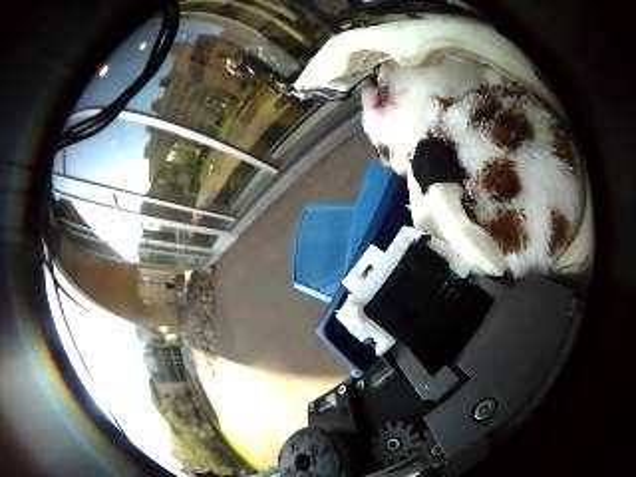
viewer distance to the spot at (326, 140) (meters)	1.219
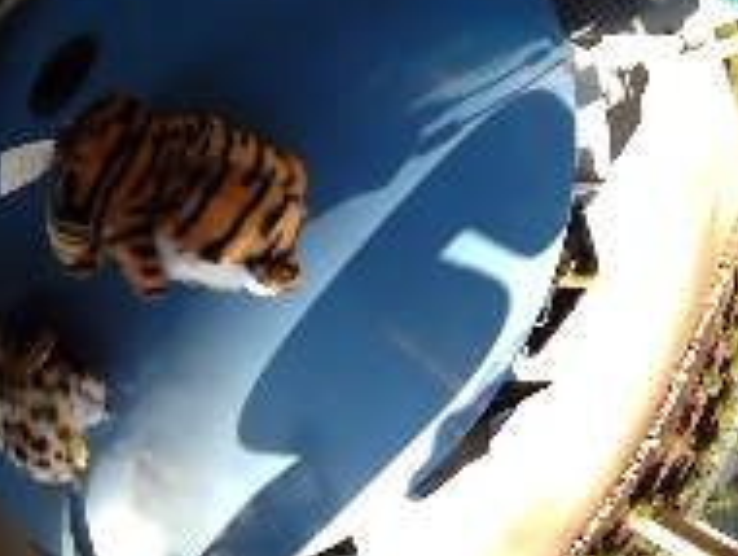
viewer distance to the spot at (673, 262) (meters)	2.090
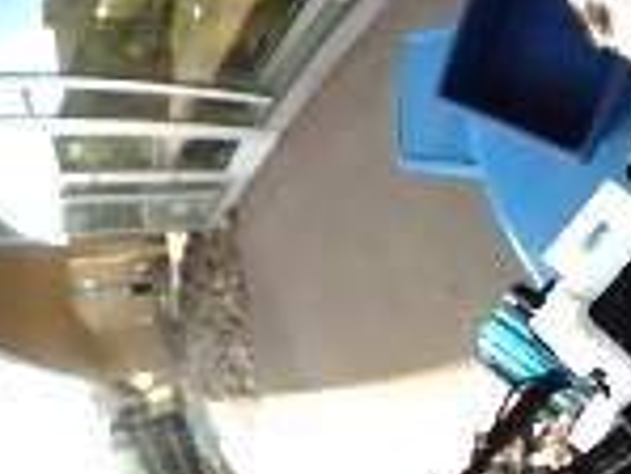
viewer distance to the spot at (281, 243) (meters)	3.025
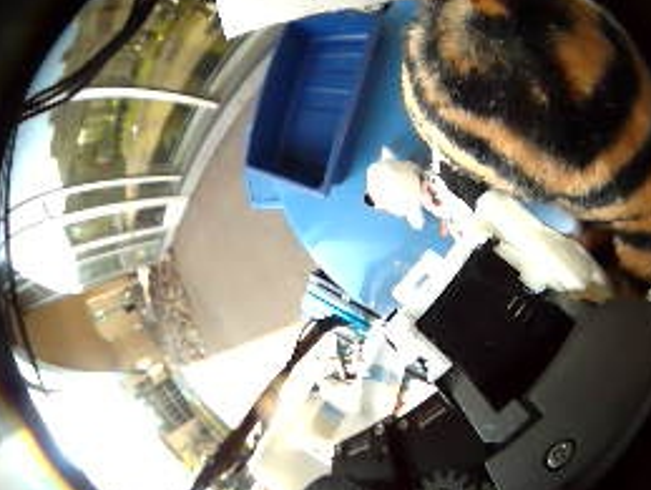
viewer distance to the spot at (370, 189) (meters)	0.251
